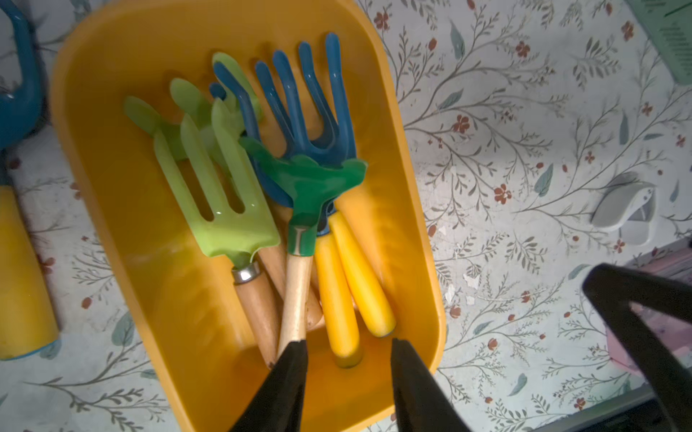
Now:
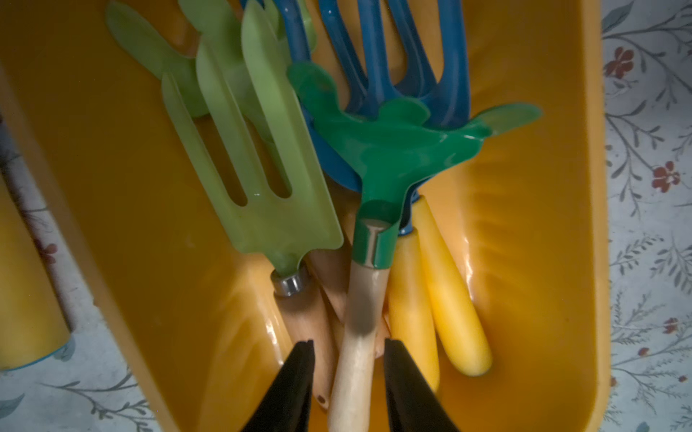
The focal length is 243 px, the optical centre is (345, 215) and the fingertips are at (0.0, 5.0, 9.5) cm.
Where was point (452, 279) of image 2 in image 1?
[362, 267]
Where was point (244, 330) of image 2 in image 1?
[210, 315]
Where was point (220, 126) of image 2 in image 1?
[195, 166]
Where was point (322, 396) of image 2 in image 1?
[271, 362]
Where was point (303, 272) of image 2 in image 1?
[254, 264]
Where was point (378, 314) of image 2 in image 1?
[306, 289]
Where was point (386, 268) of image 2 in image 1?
[309, 255]
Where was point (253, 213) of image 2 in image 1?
[217, 226]
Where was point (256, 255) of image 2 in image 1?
[219, 257]
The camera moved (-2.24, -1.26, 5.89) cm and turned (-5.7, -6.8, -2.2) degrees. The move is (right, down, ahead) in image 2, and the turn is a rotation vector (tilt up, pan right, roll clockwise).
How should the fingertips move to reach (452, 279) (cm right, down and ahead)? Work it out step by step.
In image 1: (362, 267)
Lens distortion: small
Corrected for the turn = (362, 267) rotated by (5.7, 6.8, 2.2) degrees = (389, 244)
Disparity in x = 389 - 452 = -63 px
Pixels from centre = 389 - 345 = 44 px
Depth = (focal length · move right - pixels from centre · move ahead) / disparity = (243 · (-2.24) - 44 · 5.89) / (-63) = (-544.32 - 259.16) / (-63) = -803.48 / (-63) = 12.8 cm
Right of the camera ≈ 5.6 cm
Down from the camera ≈ 3.1 cm
From the fingertips = (right, down, depth) - fingertips = (5.6, 3.1, 12.8) - (0.0, 5.0, 9.5) = (5.6, -1.9, 3.3) cm
Between the fingers? no
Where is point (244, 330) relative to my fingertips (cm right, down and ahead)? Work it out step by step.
In image 1: (210, 315)
Lens distortion: small
Corrected for the turn = (210, 315) rotated by (5.7, 6.8, 2.2) degrees = (246, 279)
Disparity in y = 279 - 330 = -51 px
Pixels from centre = 279 - 215 = 64 px
Depth = (focal length · move down - pixels from centre · move ahead) / disparity = (243 · (-1.26) - 64 · 5.89) / (-51) = (-306.18 - 376.96) / (-51) = -683.14 / (-51) = 13.4 cm
Right of the camera ≈ -5.6 cm
Down from the camera ≈ 5.9 cm
From the fingertips = (right, down, depth) - fingertips = (-5.6, 5.9, 13.4) - (0.0, 5.0, 9.5) = (-5.6, 0.9, 3.9) cm
Between the fingers? no
